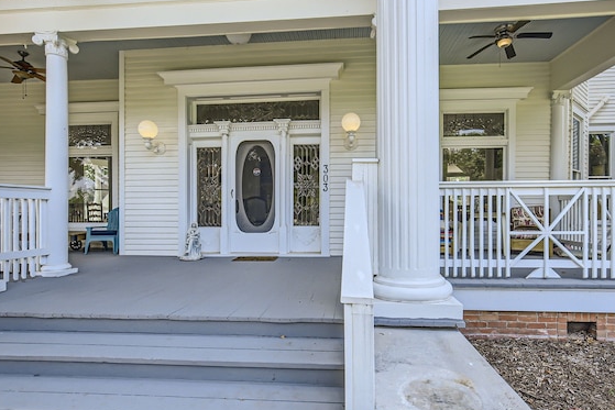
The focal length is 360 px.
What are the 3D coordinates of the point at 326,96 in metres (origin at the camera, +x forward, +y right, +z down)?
(5.61, 0.30, -1.70)

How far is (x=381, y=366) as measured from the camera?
7.16 ft

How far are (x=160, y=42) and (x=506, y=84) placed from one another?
5.77 metres

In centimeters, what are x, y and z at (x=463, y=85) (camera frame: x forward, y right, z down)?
(612, 272, -208)

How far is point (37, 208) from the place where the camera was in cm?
432

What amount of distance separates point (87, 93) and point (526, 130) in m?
8.12

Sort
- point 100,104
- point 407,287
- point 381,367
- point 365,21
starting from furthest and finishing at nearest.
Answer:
point 100,104 → point 365,21 → point 407,287 → point 381,367

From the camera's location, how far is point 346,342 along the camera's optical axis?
1.85m

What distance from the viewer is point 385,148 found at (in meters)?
2.97

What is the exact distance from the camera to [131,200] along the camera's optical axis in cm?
611

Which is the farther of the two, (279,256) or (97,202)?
(97,202)

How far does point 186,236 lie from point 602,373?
5.39 m

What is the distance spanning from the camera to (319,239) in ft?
18.6

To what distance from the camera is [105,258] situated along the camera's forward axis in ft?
18.8

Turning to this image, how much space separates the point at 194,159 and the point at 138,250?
174 cm

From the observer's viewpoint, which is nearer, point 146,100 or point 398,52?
point 398,52

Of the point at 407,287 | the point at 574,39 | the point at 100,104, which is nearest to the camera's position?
the point at 407,287

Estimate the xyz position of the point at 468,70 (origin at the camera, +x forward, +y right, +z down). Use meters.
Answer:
(6.09, 2.78, -2.32)

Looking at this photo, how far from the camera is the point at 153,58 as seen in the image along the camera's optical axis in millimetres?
6097

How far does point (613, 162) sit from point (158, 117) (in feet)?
30.6

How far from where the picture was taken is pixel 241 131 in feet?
19.2

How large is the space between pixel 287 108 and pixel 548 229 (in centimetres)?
401
